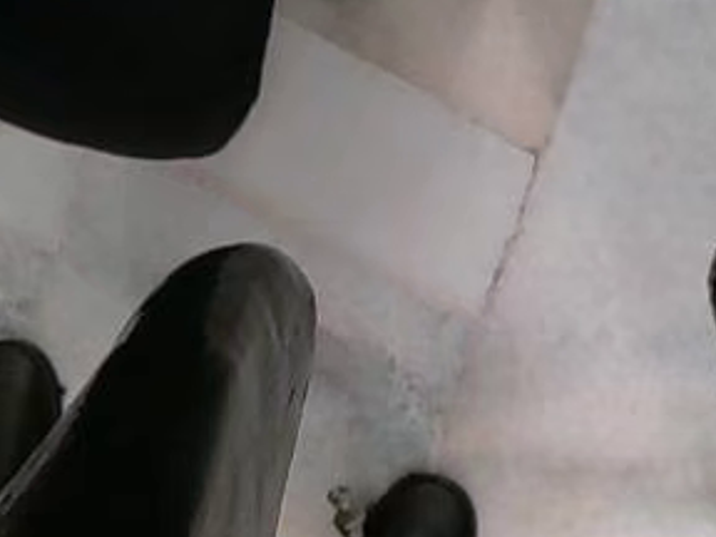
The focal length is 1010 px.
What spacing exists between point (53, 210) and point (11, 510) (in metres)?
0.625

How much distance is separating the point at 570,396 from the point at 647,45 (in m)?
0.226

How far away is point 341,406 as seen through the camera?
64.9 cm

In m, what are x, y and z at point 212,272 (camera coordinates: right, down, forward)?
(-0.014, 0.000, 0.096)

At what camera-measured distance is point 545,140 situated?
2.100 feet

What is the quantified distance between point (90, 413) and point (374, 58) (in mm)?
596

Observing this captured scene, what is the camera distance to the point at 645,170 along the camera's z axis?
0.634m

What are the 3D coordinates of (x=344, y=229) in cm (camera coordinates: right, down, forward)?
(-0.9, -2.5, 65.1)

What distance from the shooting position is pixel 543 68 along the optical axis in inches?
25.25

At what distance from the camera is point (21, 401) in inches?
24.98

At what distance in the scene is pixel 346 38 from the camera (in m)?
0.654

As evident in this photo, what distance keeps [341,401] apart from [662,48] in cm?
30.1

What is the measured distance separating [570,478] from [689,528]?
0.080 m

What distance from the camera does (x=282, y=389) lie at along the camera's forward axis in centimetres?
9.7

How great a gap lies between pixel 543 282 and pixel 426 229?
81mm

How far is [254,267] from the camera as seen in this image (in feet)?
0.325

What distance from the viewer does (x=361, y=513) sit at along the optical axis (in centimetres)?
64.5

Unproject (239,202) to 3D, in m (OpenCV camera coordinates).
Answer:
(-0.076, -0.042, 0.658)
